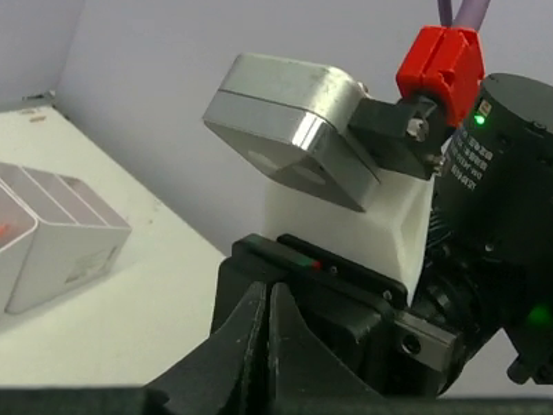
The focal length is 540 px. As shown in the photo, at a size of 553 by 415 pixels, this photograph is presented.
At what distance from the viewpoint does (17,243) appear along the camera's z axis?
0.460 m

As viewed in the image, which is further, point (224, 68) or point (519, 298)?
point (224, 68)

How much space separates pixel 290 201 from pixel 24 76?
0.799 meters

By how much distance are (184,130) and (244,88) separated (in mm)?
694

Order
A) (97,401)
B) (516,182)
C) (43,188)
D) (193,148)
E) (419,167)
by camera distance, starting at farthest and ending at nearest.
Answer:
1. (193,148)
2. (43,188)
3. (516,182)
4. (419,167)
5. (97,401)

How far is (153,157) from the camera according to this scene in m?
0.860

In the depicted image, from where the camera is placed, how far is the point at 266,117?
13.6 cm

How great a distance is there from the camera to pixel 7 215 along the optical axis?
479 mm

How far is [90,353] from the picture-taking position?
55.4 centimetres

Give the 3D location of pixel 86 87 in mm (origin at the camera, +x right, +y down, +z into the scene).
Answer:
(-307, -194, 888)

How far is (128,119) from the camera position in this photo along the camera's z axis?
0.863 m

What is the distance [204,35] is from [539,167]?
2.156 ft

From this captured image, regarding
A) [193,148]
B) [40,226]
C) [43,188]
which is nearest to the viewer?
[40,226]

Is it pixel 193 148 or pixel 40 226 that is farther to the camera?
pixel 193 148

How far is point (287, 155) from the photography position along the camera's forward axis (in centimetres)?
13.8

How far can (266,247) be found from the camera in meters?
0.173

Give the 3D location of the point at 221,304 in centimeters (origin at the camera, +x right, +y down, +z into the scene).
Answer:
(-1.8, 3.1, 17.4)

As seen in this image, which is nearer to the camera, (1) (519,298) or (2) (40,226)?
(1) (519,298)

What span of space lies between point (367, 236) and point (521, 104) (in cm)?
8.1

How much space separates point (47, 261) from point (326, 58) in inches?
16.26

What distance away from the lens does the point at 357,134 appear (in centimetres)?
13.2

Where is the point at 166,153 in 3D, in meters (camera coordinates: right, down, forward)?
(-0.171, -0.083, 0.847)
